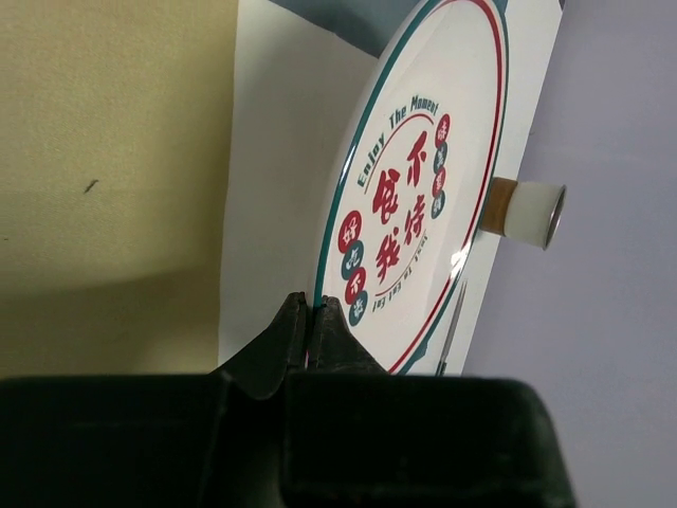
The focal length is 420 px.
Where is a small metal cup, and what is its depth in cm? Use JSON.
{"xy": [523, 211], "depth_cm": 46.8}
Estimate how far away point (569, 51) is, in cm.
60.5
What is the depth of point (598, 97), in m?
0.59
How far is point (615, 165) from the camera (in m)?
0.59
